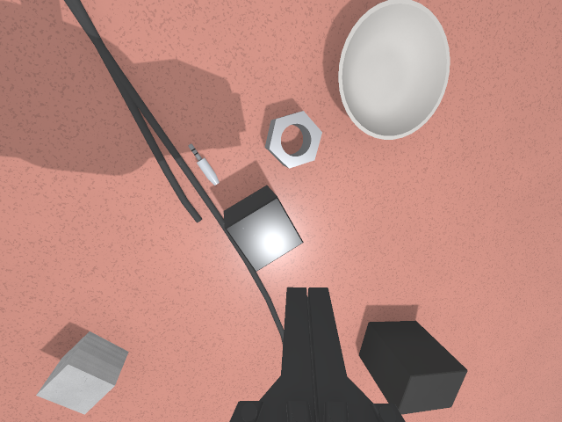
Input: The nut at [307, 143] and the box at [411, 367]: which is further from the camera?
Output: box
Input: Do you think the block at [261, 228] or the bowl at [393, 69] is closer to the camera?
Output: block
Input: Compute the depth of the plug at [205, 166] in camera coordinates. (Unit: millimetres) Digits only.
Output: 200
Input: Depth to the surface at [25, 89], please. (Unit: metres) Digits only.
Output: 0.167
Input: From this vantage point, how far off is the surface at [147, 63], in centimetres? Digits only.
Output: 17.8
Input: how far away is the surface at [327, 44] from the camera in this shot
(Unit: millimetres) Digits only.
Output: 201
